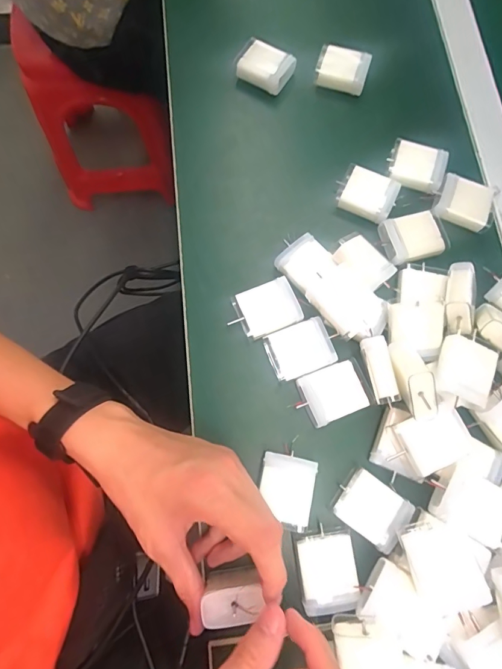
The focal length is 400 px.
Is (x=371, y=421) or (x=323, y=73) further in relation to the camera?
(x=323, y=73)

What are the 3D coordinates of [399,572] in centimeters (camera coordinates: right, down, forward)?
(10.1, 16.3, 27.6)

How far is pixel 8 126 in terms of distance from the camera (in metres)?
1.274

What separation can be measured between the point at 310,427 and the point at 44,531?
8.97 inches

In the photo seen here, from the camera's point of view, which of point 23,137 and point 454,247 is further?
point 23,137

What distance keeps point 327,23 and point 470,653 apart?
663 millimetres

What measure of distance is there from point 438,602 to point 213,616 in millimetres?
149

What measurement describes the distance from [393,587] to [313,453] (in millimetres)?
103

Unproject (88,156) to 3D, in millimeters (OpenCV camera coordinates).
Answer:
(-477, -523, 1187)

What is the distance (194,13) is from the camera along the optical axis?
0.458 metres

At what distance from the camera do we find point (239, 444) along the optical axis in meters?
0.323

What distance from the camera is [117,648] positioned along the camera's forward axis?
0.427 metres

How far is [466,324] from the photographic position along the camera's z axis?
320 millimetres

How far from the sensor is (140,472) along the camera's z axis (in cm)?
26.9

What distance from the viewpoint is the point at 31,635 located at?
31.6cm

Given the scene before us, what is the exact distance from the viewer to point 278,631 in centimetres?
22.5

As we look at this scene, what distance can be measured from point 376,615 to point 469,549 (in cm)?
7.8

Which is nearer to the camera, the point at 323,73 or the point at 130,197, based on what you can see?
the point at 323,73

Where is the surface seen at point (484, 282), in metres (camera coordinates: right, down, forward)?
(0.207, -0.047, 0.356)

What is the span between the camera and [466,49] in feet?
1.427

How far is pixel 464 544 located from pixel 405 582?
4.9cm

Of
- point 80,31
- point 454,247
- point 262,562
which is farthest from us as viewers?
point 80,31

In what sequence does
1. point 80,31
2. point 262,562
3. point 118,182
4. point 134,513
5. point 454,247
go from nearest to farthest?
1. point 262,562
2. point 134,513
3. point 454,247
4. point 80,31
5. point 118,182
